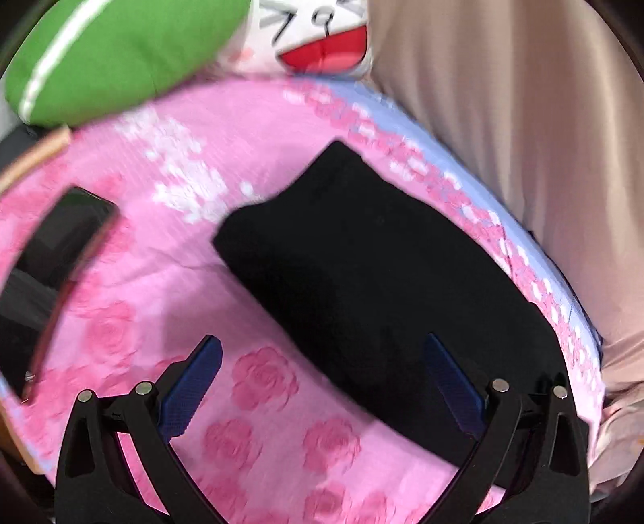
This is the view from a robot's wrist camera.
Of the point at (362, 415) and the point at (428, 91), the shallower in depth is the point at (362, 415).
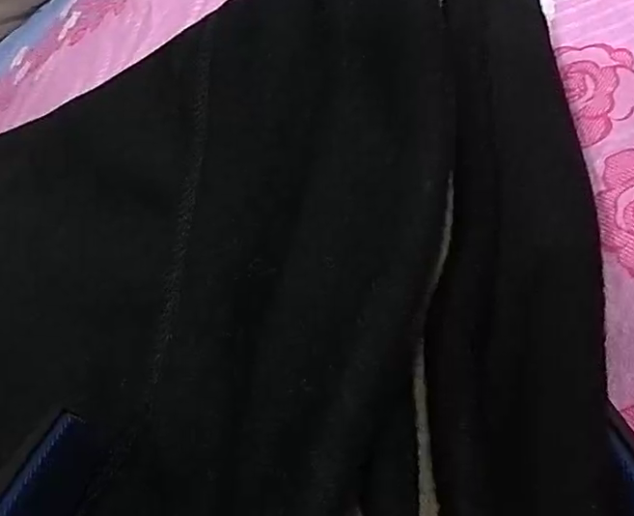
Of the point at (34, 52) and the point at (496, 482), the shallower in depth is the point at (496, 482).
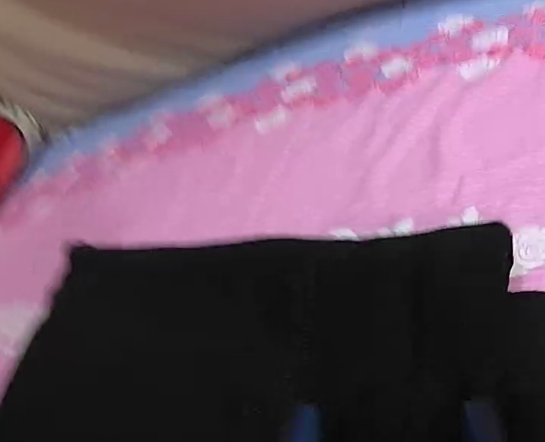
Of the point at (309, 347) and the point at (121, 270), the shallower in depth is the point at (309, 347).
